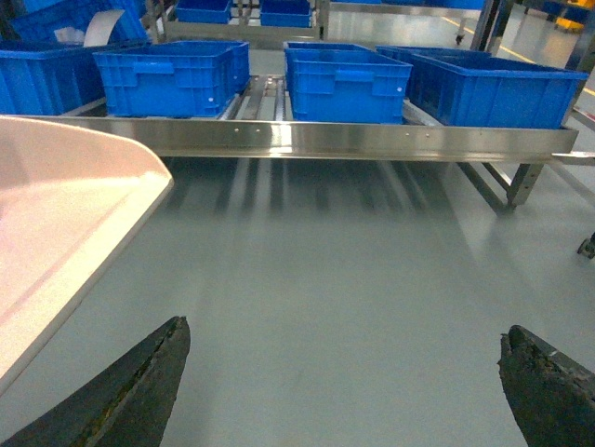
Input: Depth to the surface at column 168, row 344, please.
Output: 0.088 m.
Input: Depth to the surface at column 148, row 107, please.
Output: 1.042 m.
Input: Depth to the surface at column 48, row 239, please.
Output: 0.241 m.
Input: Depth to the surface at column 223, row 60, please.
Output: 1.122 m.
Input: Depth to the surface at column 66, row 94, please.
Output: 1.002 m.
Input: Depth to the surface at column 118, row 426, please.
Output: 0.072 m.
